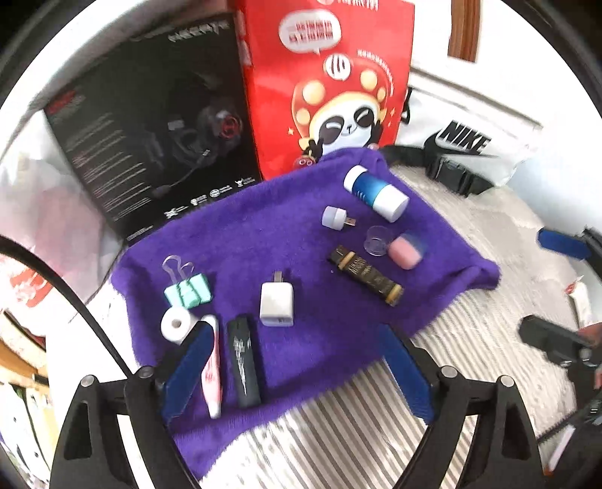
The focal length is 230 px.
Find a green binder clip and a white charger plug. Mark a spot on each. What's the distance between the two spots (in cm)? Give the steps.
Green binder clip: pixel (187, 291), depth ≈ 20.0 cm
White charger plug: pixel (276, 304), depth ≈ 18.0 cm
Offset across the image ≈ 8.7 cm
Depth offset = 20.0 - 18.0 = 2.0 cm
Total distance = sqrt(offset across the image^2 + depth offset^2) = sqrt(8.7^2 + 2.0^2) = 8.9 cm
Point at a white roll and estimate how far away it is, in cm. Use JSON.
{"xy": [176, 325], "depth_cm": 17.2}
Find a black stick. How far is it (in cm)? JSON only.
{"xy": [245, 361], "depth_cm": 17.0}
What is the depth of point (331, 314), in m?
0.20
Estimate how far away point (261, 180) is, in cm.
29.5
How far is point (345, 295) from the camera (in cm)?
21.0
